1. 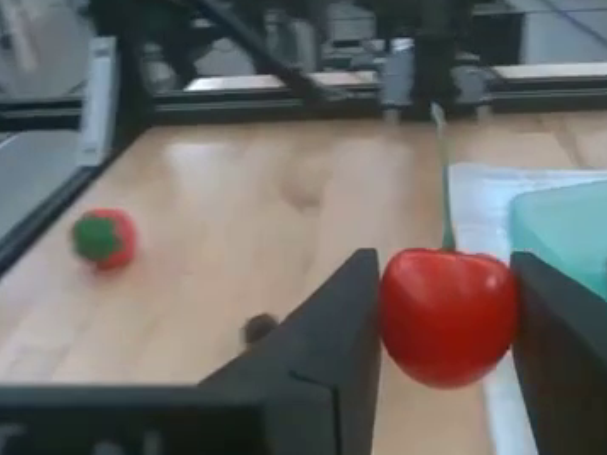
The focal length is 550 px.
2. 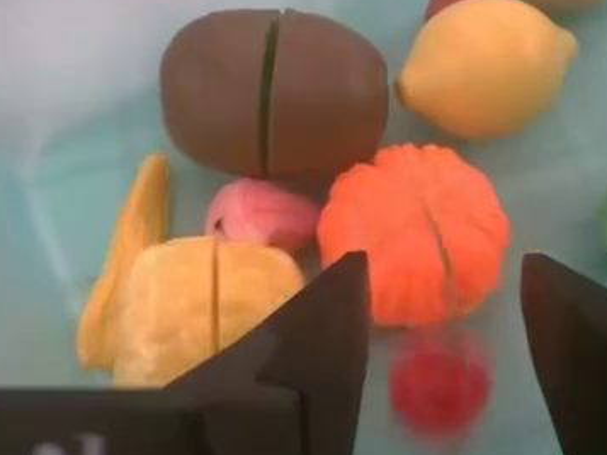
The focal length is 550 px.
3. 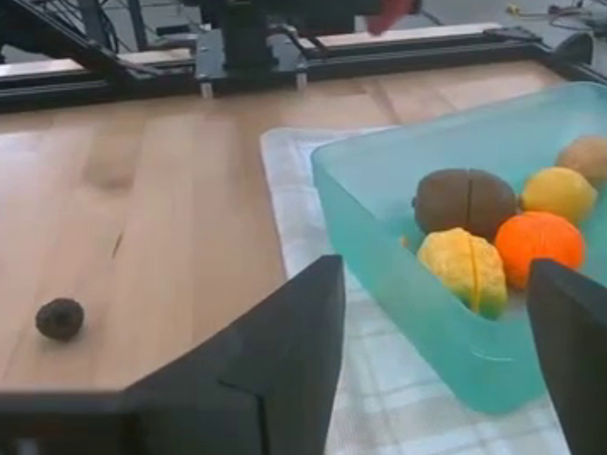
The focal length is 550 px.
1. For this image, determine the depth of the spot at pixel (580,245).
approx. 299 mm
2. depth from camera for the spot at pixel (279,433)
approx. 63 mm
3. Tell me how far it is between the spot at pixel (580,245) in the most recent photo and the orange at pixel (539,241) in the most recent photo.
approx. 25 mm
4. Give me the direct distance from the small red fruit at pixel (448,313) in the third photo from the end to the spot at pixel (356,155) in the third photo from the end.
approx. 486 mm
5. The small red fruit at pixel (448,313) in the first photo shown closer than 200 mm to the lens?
yes
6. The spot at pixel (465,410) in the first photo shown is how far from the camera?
approx. 284 mm
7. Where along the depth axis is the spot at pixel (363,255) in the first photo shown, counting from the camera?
approx. 103 mm
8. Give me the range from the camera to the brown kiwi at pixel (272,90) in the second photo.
approx. 144 mm
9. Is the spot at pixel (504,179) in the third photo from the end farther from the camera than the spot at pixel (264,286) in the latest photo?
yes
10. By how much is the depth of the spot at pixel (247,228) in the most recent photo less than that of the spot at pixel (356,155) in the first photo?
157 mm
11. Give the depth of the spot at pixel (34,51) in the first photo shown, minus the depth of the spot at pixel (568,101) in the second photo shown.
3864 mm
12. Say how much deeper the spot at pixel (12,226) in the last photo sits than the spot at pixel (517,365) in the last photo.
approx. 208 mm
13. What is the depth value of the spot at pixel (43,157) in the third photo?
approx. 534 mm
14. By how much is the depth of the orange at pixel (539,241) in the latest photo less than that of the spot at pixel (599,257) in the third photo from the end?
47 mm
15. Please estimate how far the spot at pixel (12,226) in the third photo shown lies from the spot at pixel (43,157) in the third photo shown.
approx. 118 mm
